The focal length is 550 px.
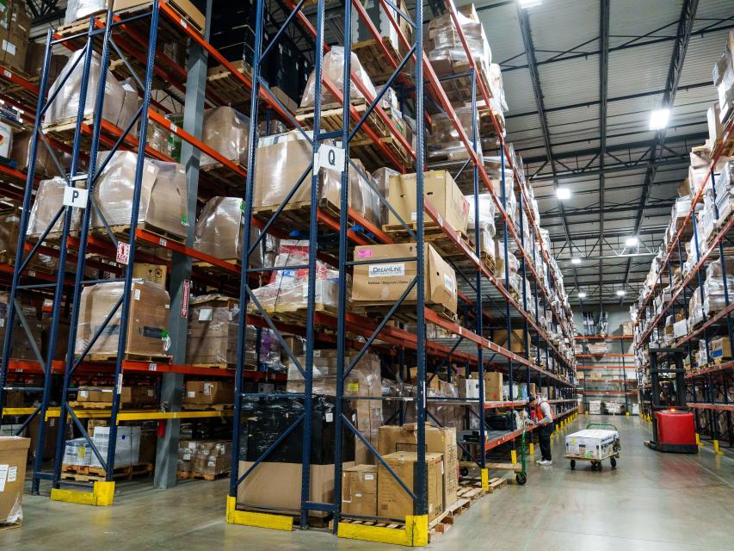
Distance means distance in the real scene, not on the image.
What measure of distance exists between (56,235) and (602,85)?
12.8 meters

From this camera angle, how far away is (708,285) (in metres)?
11.1

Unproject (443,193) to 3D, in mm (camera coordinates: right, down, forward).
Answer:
(916, -984, 6577)

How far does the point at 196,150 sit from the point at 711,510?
298 inches

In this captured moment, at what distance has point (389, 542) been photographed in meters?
4.39

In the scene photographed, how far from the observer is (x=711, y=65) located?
13.2 meters

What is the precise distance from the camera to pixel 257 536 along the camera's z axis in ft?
14.8

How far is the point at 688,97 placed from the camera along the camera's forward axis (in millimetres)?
14559

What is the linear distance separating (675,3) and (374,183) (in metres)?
8.93

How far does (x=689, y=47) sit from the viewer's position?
41.1 feet

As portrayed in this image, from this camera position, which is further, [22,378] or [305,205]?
[22,378]

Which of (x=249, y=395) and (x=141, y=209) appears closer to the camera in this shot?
(x=249, y=395)

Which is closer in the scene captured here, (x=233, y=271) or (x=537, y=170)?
(x=233, y=271)

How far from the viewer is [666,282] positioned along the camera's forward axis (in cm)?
1928

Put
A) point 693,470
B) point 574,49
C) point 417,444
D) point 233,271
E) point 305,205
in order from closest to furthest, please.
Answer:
point 417,444, point 305,205, point 233,271, point 693,470, point 574,49

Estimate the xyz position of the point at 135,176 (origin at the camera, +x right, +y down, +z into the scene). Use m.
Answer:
(-2.62, -1.11, 6.16)

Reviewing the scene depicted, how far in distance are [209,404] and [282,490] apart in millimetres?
2816

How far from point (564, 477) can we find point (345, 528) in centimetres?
518

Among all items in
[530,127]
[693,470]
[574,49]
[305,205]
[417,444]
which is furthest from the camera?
[530,127]

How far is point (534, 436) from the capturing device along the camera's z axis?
14168 millimetres

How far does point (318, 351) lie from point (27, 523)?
3062mm

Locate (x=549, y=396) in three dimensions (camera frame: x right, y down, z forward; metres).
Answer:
(6.02, 3.99, 18.20)

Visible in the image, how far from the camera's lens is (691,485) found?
7844 millimetres
